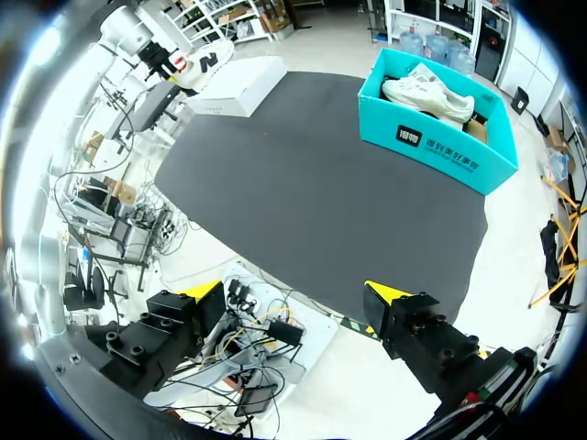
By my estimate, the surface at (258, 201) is 20.1in from the camera.
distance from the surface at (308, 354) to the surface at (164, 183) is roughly 45.8in
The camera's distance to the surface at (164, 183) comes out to 27.1in.
